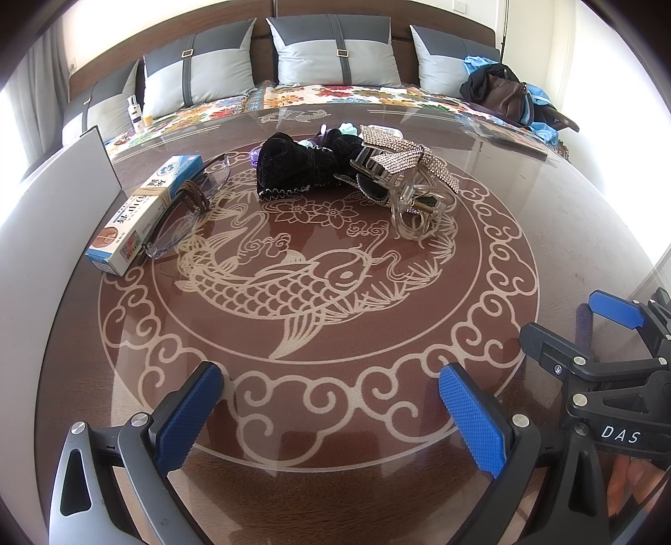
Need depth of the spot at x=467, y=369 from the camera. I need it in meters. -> 0.113 meters
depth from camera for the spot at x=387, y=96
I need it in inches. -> 29.2 inches
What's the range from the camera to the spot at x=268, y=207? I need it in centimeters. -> 18.9 centimeters
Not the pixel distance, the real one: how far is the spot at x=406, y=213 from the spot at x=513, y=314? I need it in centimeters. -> 10.6 centimeters
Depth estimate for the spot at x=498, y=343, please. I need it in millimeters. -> 120 millimeters
